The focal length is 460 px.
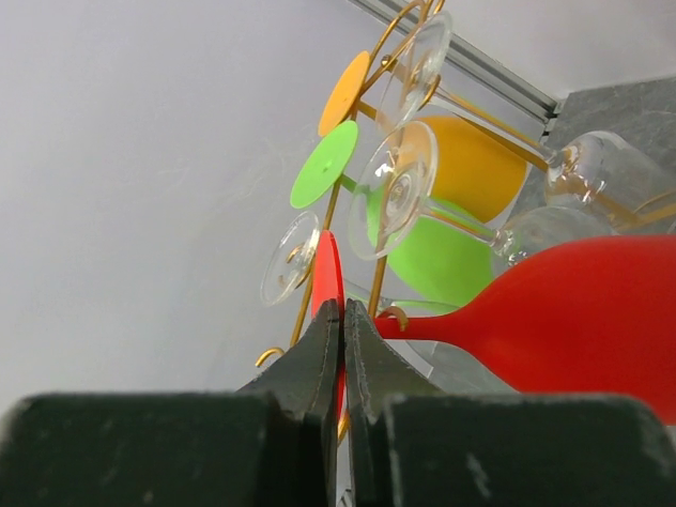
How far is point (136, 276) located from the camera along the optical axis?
64.4cm

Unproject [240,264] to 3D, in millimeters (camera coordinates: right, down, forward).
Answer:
(-142, 16, 677)

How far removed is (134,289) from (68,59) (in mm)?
303

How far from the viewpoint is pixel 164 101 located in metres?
0.61

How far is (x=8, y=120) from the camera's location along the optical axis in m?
0.57

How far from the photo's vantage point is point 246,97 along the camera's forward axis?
0.63 metres

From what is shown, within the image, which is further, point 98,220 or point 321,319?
point 98,220

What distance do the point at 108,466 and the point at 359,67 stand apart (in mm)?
370

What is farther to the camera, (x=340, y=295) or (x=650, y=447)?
(x=340, y=295)

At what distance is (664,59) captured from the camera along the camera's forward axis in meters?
0.50

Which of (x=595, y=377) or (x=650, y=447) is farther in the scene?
(x=595, y=377)

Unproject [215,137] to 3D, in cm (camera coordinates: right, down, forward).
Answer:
(-16.7, -15.8, 63.4)

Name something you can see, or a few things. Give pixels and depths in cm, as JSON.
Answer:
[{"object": "red bowl", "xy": [635, 325], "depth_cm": 16.3}]

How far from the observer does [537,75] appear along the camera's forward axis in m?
0.67

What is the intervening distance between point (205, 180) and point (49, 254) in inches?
8.81

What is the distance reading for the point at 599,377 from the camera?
163mm

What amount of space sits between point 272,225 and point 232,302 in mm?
128

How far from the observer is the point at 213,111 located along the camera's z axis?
0.63 meters
